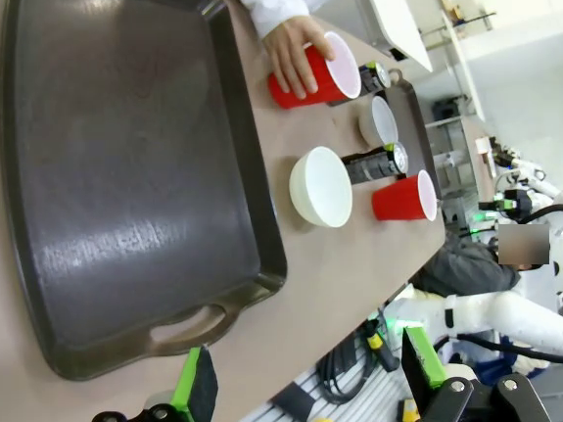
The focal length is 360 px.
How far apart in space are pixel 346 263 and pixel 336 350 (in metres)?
0.285

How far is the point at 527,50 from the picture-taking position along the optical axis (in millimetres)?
2635

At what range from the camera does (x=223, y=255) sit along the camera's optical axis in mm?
394

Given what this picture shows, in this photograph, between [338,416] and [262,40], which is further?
[338,416]

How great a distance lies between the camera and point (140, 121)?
1.102 feet

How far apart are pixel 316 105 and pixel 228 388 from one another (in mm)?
442

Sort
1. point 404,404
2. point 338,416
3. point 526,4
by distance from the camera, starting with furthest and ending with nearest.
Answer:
point 526,4
point 404,404
point 338,416

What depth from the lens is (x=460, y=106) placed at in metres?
3.260

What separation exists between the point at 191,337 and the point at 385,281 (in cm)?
43.1

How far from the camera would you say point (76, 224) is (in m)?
0.270

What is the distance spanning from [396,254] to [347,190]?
0.902 feet

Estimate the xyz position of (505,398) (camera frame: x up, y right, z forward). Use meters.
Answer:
(-0.051, 0.061, 0.074)

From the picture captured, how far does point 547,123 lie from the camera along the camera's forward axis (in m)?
3.011

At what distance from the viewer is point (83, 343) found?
25.4 cm

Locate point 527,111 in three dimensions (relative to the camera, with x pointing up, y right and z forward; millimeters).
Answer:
(1094, 2688, 3132)

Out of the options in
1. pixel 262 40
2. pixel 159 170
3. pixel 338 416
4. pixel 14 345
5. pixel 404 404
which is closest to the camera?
pixel 14 345

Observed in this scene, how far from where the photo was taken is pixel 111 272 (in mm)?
289

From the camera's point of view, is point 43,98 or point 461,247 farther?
point 461,247

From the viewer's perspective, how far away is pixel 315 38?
41.8 cm

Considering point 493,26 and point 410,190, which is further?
point 493,26

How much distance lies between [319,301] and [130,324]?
0.285 meters

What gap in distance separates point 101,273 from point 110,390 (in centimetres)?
10.5

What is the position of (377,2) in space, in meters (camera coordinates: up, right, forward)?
(0.702, 0.321, 1.025)
